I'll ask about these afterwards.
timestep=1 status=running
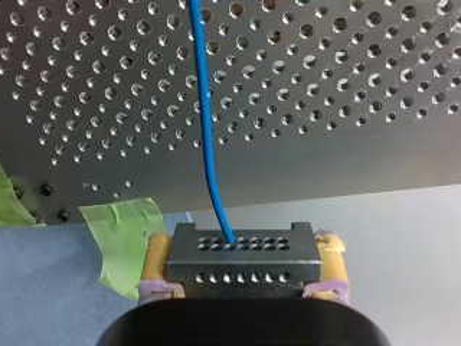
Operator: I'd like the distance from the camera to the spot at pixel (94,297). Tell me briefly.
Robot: Estimated at 47.6 centimetres.
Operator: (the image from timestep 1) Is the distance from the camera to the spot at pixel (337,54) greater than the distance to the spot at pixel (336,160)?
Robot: no
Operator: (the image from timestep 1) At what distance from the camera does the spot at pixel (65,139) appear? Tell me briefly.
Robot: Estimated at 33.9 centimetres.
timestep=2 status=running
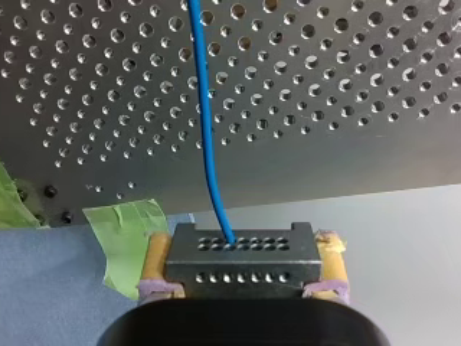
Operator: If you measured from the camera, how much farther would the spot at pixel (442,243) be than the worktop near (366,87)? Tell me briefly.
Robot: Close to 8.6 centimetres.
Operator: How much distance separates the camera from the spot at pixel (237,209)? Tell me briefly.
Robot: Estimated at 37.2 centimetres.
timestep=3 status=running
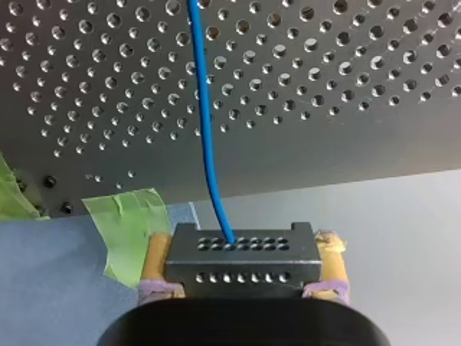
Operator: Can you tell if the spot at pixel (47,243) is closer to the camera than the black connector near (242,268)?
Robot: no
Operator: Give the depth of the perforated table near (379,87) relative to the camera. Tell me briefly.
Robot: Its depth is about 29.4 centimetres.
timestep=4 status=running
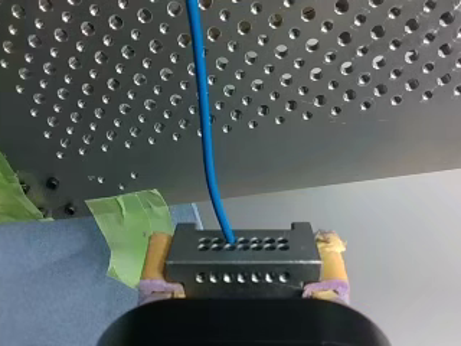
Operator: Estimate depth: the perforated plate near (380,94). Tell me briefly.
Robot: Approximately 29.5 centimetres.
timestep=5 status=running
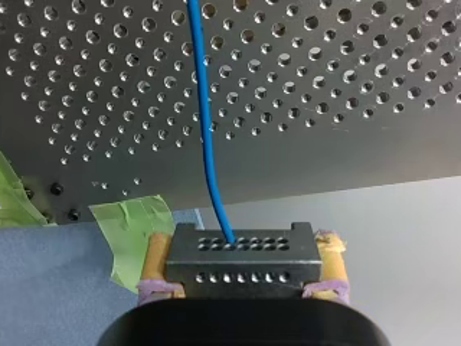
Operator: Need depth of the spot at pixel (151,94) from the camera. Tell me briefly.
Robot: 31.0 centimetres, roughly.
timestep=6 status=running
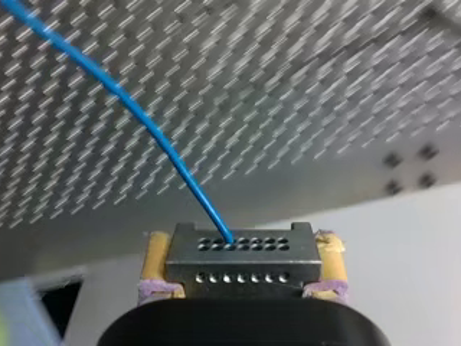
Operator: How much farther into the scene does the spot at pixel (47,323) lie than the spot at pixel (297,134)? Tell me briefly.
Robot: 14.3 centimetres farther.
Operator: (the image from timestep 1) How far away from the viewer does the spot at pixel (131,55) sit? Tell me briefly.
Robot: 29.0 centimetres.
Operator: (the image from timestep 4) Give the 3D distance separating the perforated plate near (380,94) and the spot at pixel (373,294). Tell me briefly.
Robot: About 22.7 centimetres.
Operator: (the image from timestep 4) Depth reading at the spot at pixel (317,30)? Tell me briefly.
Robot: Looks like 27.2 centimetres.
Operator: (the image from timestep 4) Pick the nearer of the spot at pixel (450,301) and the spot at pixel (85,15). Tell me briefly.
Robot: The spot at pixel (85,15) is the nearer one.
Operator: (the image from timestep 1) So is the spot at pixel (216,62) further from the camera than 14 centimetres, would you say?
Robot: yes
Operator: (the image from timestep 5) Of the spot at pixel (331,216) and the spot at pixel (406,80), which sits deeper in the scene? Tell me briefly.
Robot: Probably the spot at pixel (331,216).
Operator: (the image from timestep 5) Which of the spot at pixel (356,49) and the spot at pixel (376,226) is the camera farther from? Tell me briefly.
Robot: The spot at pixel (376,226), I'd say.
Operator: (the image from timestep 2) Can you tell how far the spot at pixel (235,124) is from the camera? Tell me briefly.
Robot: Depth: 32.0 centimetres.
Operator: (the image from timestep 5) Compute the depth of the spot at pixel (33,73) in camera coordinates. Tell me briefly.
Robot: It's 31.0 centimetres away.
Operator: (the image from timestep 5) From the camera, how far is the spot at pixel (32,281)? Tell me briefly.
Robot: 47.6 centimetres.
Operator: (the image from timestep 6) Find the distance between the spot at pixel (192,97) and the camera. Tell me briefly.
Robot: Maybe 33.8 centimetres.
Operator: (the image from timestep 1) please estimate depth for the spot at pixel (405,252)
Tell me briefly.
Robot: It's roughly 38.6 centimetres from the lens.
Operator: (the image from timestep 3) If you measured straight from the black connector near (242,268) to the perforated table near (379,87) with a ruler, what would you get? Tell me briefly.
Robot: Around 22.9 centimetres, point to point.
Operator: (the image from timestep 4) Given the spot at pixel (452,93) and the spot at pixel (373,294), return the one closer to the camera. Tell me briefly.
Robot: The spot at pixel (452,93), by the look of it.
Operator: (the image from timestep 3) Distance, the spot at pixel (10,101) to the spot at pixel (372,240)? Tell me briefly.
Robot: Around 31.7 centimetres, point to point.
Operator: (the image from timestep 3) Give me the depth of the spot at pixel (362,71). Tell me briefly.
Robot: Maybe 28.5 centimetres.
